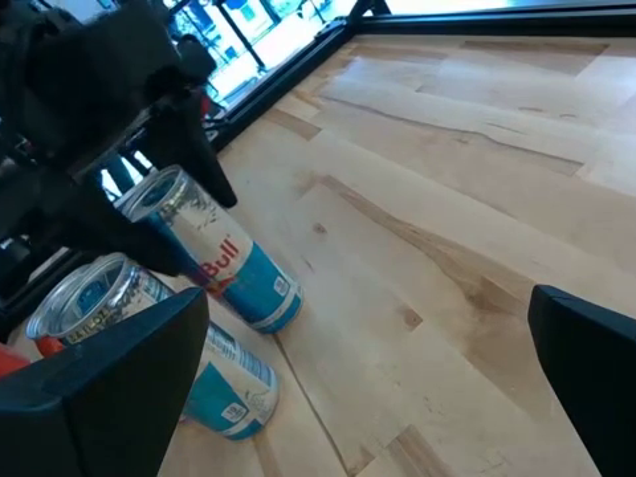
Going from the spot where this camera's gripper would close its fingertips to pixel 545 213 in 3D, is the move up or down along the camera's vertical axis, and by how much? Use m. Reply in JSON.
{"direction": "up", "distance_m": 0.034}

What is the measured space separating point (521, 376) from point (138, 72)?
0.237 meters

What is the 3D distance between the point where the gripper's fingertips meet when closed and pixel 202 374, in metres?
0.168

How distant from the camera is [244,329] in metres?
0.360

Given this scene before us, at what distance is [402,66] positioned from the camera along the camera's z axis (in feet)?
1.775

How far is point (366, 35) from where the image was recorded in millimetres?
710

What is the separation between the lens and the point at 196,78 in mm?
277

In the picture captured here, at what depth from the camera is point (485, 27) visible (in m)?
0.471

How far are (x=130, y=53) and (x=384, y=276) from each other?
0.672 ft

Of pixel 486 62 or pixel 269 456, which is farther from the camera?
pixel 486 62

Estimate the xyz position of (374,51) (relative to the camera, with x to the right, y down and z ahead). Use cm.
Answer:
(8.4, -27.8, 63.9)

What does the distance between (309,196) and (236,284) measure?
17.3cm

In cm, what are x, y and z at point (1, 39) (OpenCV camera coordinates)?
(-14.9, -9.4, 20.8)

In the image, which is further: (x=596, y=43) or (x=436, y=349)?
(x=596, y=43)

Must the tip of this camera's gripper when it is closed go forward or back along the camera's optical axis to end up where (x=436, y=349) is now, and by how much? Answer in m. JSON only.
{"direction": "forward", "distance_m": 0.137}

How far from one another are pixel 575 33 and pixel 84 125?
40.3 cm

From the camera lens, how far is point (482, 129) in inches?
14.14

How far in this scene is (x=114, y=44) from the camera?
0.650ft

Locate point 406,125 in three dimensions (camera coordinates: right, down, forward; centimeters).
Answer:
(9.0, -11.5, 43.7)

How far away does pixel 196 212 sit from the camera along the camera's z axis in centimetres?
26.8

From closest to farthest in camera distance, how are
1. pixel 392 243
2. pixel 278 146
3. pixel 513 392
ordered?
pixel 513 392 < pixel 392 243 < pixel 278 146

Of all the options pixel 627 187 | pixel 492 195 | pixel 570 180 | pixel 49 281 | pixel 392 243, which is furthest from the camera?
pixel 49 281

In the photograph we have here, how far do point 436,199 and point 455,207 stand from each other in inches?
0.82

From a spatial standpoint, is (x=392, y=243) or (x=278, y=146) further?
(x=278, y=146)

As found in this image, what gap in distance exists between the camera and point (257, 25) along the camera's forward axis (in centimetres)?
330.4

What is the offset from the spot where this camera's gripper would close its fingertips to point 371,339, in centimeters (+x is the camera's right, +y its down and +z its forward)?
(2.0, 4.6, 16.8)

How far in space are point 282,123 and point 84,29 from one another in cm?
45.8
